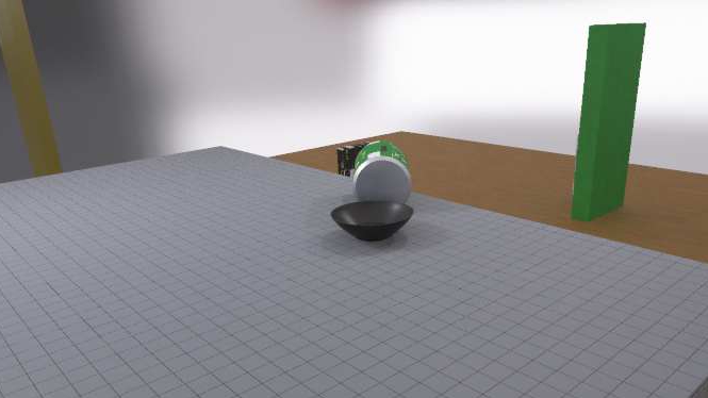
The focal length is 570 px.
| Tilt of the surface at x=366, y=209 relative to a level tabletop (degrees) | 50° |
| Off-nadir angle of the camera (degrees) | 74° |
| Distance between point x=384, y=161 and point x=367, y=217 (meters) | 0.08 metres |
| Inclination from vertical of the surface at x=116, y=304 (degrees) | 90° |
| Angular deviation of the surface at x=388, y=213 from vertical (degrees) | 44° |
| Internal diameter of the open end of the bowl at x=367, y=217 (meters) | 0.09 metres |
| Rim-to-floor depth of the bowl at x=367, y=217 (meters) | 0.02 metres |
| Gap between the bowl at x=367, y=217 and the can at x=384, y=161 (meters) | 0.03 metres |
